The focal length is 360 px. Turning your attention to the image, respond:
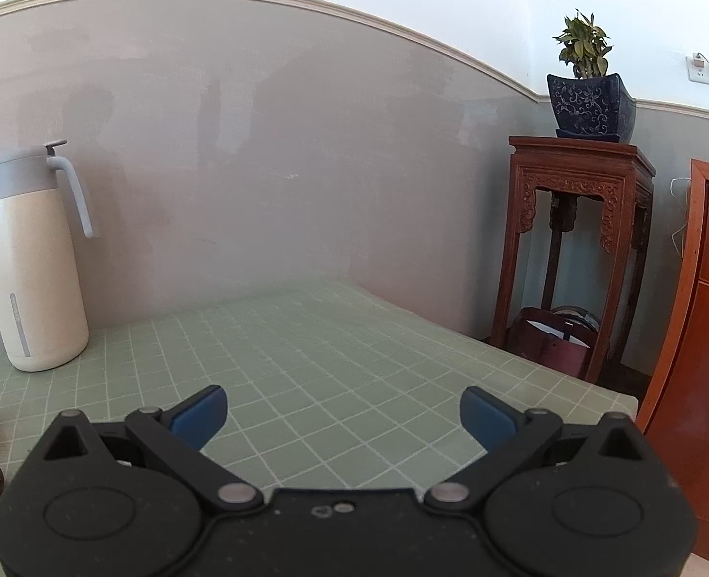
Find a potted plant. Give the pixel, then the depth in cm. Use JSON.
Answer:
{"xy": [591, 101], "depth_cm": 57.7}

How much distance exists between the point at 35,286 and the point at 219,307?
282mm

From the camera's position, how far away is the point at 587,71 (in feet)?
2.028

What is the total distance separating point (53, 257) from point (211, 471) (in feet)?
1.319

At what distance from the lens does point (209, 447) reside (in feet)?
0.780

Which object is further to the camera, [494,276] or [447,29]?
[494,276]

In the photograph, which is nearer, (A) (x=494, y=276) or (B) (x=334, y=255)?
(B) (x=334, y=255)

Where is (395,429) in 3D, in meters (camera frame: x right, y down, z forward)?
(0.033, 0.112, 0.270)

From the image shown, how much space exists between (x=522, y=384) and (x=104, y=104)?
63.6 cm

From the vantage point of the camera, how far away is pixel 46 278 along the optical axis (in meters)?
0.293

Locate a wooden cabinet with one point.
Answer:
(707, 344)

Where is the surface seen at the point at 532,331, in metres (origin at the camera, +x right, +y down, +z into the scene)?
(0.402, 0.094, 0.738)

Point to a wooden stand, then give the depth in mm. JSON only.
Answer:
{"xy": [614, 270], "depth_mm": 565}

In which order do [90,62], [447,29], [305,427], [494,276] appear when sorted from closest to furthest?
[305,427], [90,62], [447,29], [494,276]

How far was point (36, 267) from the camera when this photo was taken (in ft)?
0.922

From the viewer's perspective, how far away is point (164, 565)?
0.111 ft

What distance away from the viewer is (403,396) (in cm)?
31.5

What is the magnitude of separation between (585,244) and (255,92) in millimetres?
977

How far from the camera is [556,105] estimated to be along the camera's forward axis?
2.143 ft

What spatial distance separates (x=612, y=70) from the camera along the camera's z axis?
2.291 ft
